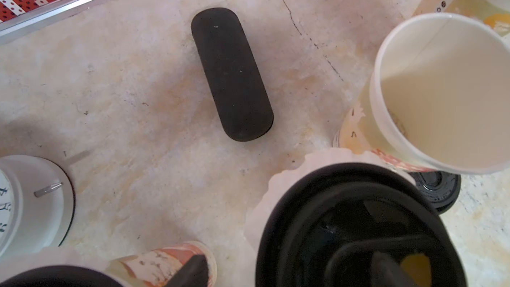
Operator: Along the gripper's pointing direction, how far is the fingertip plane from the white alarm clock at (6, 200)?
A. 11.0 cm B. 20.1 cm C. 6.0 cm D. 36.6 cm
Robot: A. 11.0 cm
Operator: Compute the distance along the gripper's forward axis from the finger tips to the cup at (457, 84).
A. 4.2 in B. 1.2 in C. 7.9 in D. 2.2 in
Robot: A. 4.2 in
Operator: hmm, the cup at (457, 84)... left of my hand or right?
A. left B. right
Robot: B. right
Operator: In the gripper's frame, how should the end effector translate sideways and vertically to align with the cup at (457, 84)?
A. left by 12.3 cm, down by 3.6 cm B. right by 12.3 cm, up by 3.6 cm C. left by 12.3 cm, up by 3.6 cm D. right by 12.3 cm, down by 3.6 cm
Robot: B. right by 12.3 cm, up by 3.6 cm
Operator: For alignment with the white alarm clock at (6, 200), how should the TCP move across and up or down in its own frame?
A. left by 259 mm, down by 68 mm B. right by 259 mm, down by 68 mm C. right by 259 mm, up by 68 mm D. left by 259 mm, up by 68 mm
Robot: A. left by 259 mm, down by 68 mm
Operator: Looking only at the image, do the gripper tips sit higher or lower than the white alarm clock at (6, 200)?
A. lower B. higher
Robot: A. lower
